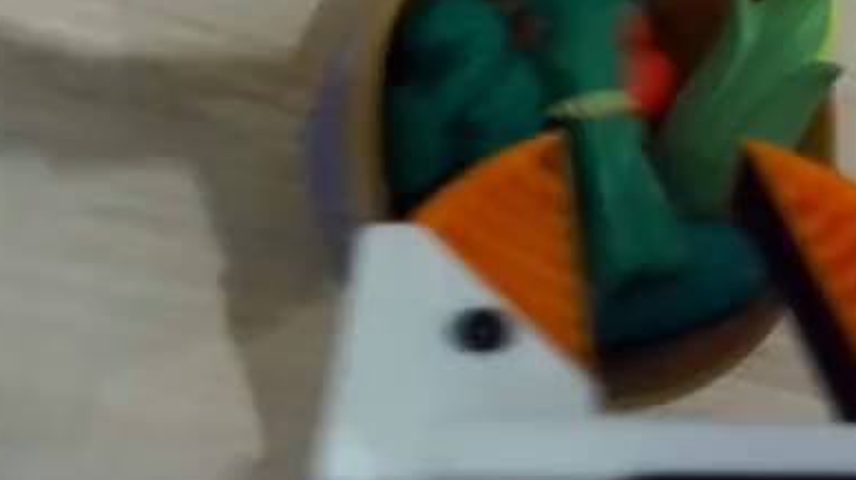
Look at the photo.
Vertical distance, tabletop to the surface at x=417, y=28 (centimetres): 8.4
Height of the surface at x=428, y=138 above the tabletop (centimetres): 8.4
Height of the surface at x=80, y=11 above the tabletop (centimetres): 0.0
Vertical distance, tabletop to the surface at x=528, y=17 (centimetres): 8.0
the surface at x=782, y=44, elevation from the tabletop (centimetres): 10.9
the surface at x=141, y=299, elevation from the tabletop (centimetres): 0.0
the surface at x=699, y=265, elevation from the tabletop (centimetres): 9.4
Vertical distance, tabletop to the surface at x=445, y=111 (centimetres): 8.6
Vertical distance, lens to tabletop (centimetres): 26.4
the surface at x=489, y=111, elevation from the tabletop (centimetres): 8.8
